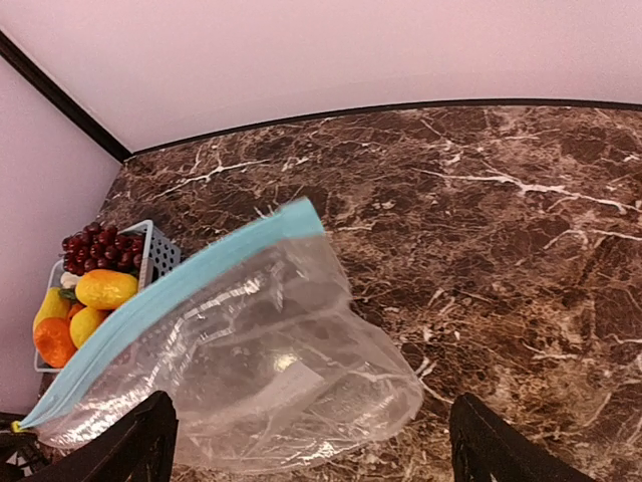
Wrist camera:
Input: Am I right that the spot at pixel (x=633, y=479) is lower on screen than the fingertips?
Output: Yes.
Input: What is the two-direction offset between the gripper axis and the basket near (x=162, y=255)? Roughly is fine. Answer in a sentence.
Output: To line the gripper up with the basket near (x=162, y=255) in its own frame, it should move 0.21 meters left and 0.13 meters down.
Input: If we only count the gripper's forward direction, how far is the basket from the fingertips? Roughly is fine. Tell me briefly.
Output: Approximately 0.34 meters.
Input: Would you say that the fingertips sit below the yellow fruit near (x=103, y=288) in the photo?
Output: Yes.
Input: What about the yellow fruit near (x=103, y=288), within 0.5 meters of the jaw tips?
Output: yes
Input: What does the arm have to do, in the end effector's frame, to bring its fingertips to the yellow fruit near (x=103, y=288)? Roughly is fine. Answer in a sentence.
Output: You'd move 0.27 meters left, 0.14 meters down and 0.26 meters forward.
